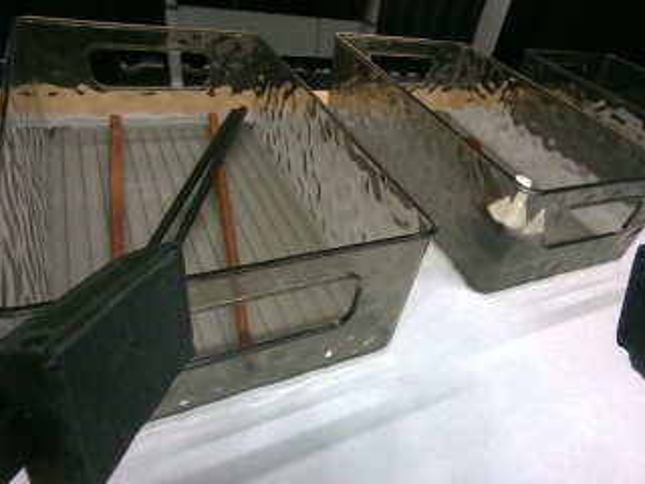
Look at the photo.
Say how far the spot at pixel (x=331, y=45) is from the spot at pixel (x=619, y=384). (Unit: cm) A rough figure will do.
172 cm

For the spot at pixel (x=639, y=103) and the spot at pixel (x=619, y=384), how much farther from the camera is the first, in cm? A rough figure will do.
27 cm

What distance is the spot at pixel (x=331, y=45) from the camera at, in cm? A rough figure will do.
171 cm

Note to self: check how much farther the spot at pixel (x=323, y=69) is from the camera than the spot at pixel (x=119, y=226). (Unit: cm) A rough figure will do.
194 cm

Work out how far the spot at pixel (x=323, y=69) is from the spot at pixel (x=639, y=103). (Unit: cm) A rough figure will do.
188 cm

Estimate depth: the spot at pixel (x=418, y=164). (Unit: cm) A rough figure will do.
30 cm

